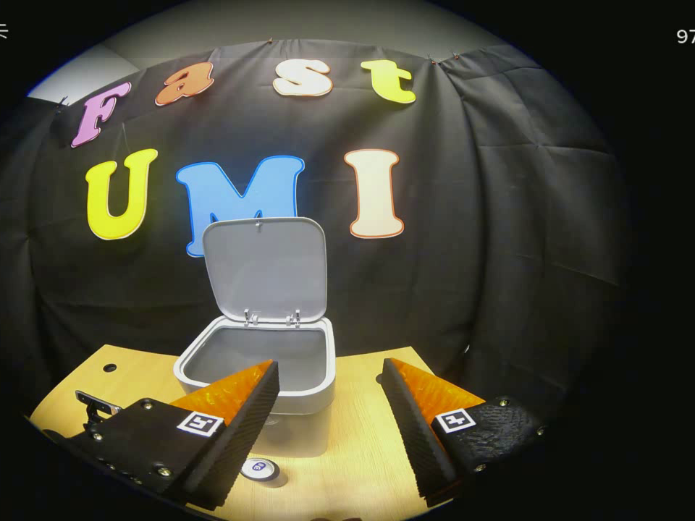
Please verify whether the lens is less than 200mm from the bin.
no
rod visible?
no
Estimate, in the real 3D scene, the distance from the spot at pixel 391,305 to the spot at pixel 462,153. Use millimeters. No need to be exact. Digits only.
639
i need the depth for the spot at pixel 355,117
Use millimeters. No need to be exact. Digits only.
563
